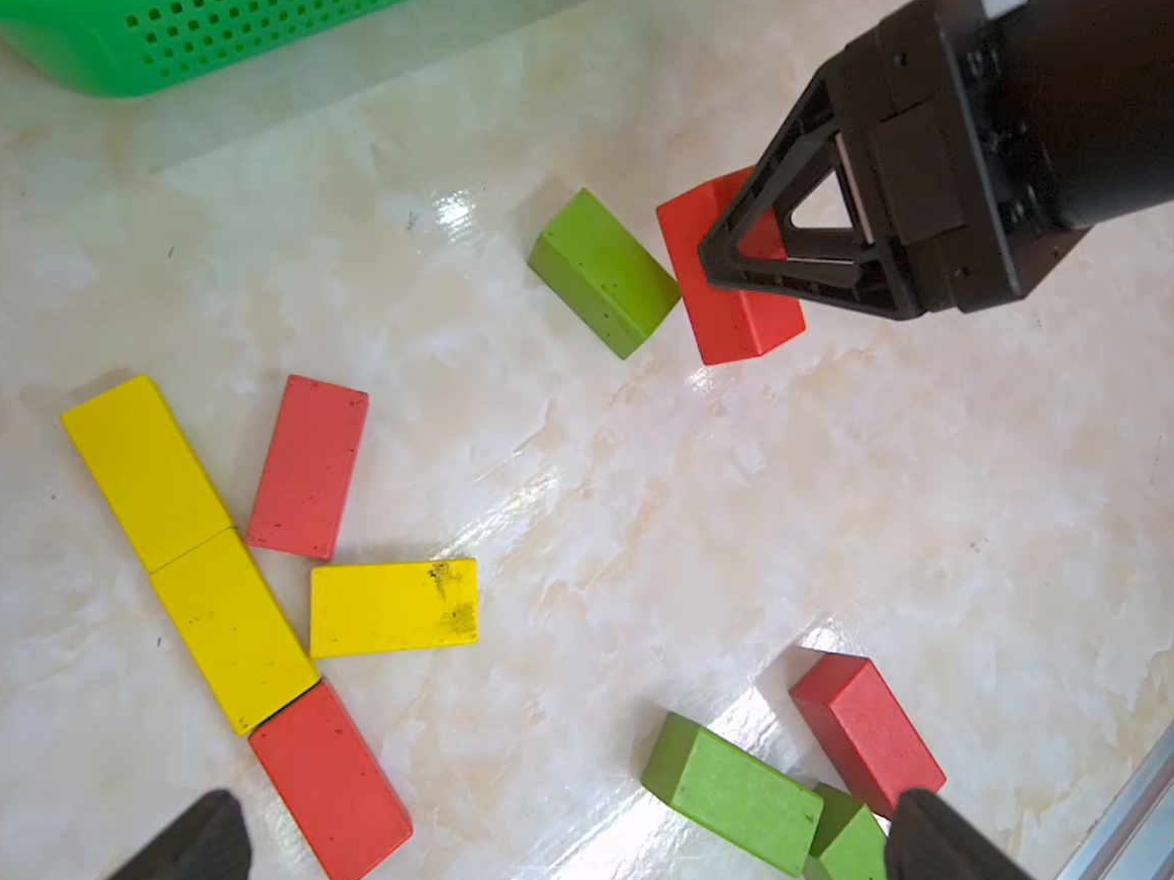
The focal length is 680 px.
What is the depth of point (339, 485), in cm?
25.1
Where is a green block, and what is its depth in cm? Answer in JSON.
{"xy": [743, 800], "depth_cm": 25.7}
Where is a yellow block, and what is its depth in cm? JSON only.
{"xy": [393, 607], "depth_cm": 24.8}
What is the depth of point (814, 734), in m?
0.301
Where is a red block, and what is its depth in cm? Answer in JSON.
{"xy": [319, 763], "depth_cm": 23.3}
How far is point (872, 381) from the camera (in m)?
0.341
